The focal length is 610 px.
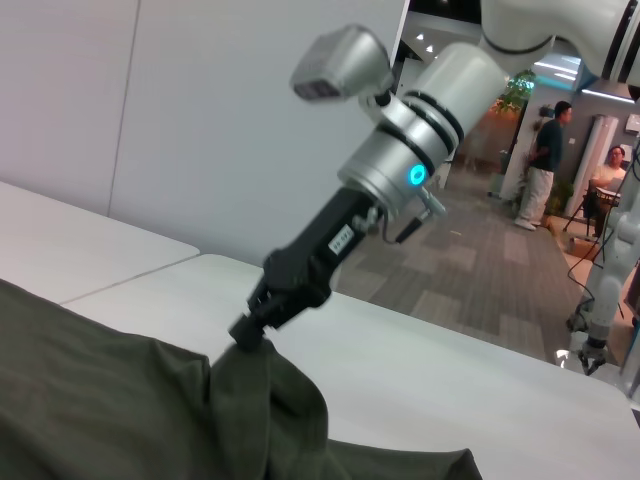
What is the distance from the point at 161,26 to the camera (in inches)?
35.23

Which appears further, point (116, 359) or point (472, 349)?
point (472, 349)

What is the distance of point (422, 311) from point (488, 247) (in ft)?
6.597

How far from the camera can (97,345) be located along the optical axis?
1.805ft

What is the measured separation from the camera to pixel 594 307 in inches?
74.03

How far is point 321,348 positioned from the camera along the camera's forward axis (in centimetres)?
65.7

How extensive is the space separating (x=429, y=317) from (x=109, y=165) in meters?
2.230

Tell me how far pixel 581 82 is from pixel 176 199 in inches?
245.44

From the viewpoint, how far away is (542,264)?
4.669 m

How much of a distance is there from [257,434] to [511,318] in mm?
2993

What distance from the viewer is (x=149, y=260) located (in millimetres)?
806

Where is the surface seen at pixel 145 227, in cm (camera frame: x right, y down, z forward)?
(-26.7, -2.6, 96.8)

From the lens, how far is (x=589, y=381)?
29.18 inches

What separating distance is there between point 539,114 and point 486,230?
1.918 metres

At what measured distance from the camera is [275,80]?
86.4 cm

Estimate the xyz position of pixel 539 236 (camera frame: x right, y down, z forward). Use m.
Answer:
(2.147, -0.072, 5.834)

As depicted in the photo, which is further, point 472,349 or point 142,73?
point 142,73

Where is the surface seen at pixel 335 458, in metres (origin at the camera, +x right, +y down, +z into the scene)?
(0.016, 0.156, 0.444)

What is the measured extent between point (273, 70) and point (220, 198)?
20.5 centimetres

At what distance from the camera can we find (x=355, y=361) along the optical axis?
64.3 centimetres

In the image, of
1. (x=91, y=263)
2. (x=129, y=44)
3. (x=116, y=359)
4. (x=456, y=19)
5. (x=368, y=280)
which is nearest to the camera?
(x=116, y=359)

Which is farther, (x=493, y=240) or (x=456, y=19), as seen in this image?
(x=456, y=19)

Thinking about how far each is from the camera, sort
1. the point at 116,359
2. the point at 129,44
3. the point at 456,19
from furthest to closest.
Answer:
1. the point at 456,19
2. the point at 129,44
3. the point at 116,359
